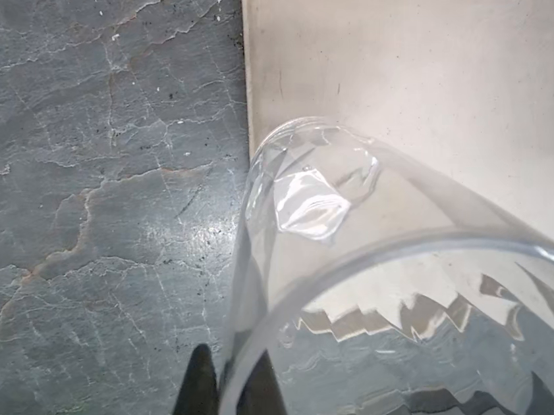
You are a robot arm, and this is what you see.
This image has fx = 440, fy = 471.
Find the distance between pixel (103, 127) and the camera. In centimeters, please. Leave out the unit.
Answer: 25.1
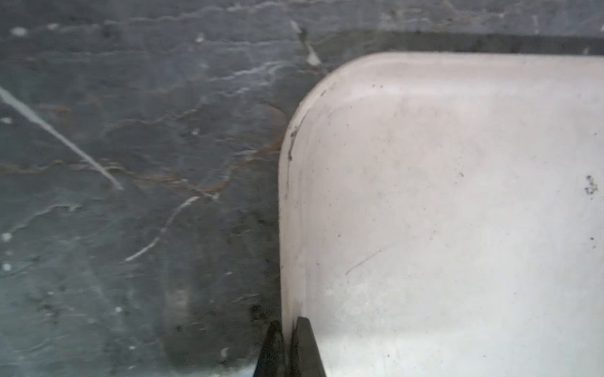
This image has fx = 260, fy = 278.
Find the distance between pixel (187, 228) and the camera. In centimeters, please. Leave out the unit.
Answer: 8.9
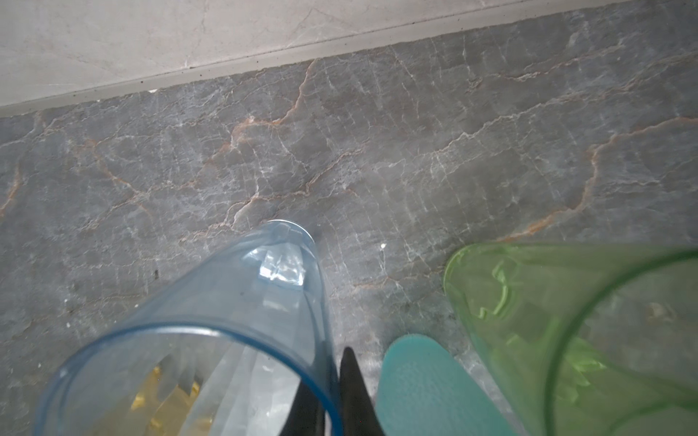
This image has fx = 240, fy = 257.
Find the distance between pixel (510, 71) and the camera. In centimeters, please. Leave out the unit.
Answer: 19.5
